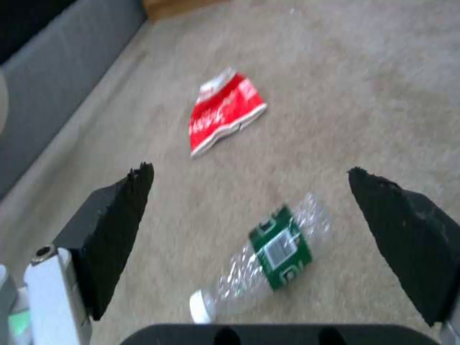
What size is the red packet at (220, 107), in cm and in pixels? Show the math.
True size ≈ 15.1 cm
Edges: (189, 128), (253, 86)
Size in pixels = √((253 - 189)² + (128 - 86)²) = 77 px
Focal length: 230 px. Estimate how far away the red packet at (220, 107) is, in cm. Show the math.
Distance from the camera = focal length × true size / size in pixels = 230 × 15.1 / 77 = 45.1 cm
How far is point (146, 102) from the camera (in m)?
0.67
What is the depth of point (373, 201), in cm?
10.0
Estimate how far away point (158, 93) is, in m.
0.68
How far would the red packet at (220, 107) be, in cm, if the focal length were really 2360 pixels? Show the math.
Distance from the camera = focal length × true size / size in pixels = 2360 × 15.1 / 77 = 462.8 cm
